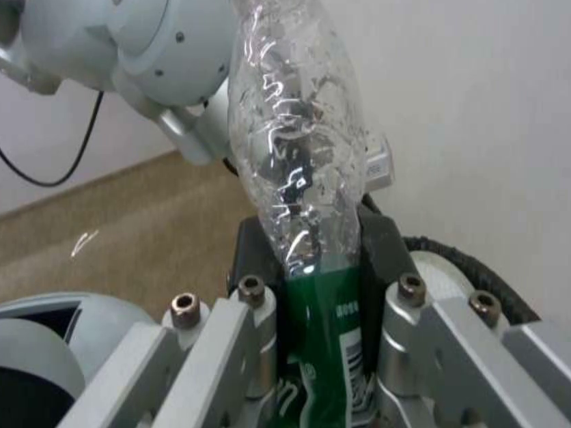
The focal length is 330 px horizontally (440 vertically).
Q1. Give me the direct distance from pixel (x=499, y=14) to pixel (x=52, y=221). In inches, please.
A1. About 41.0 in.

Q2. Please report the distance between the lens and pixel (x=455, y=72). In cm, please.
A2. About 51.4 cm.

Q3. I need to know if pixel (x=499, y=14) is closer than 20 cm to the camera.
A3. Nope.

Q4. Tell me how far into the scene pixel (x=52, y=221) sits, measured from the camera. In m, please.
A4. About 0.891 m.

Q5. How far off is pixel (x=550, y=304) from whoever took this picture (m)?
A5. About 0.471 m.

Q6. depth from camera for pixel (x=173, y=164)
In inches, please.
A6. About 38.4 in.

